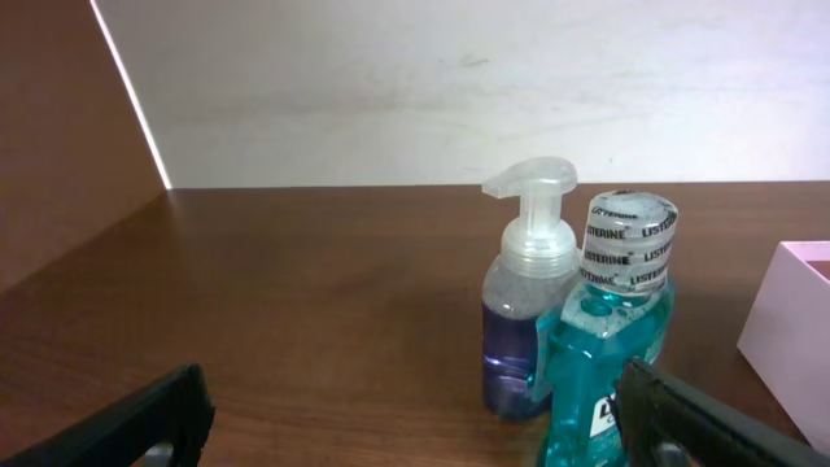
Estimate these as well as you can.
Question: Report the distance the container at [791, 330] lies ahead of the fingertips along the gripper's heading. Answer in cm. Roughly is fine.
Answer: 14

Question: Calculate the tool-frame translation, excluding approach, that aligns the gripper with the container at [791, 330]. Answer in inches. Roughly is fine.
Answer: 9 right; 4 down

